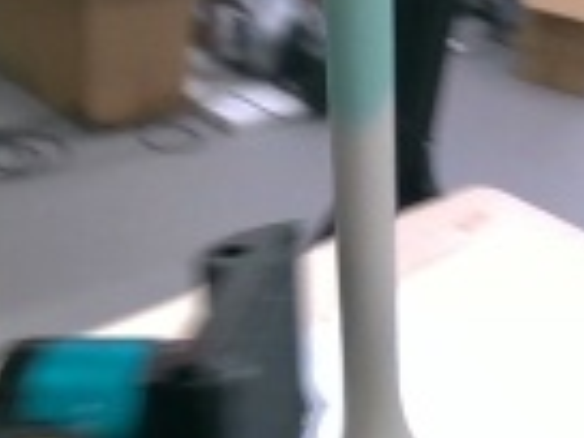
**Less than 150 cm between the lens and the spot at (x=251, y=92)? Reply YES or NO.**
NO

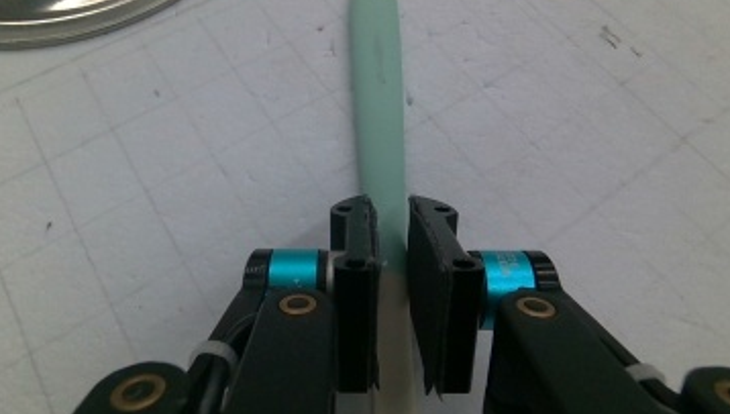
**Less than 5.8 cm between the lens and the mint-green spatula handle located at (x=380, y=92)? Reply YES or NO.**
NO

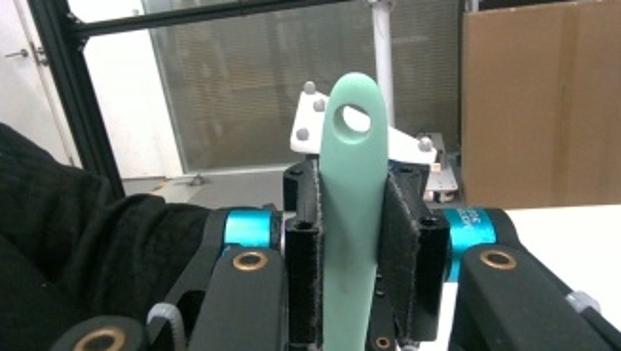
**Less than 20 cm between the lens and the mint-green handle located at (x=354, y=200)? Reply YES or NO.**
YES

